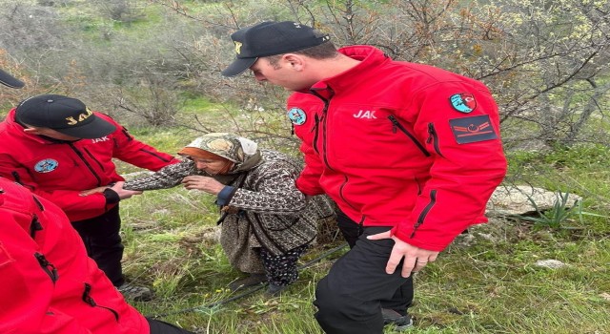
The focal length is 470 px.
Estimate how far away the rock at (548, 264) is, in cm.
330.1
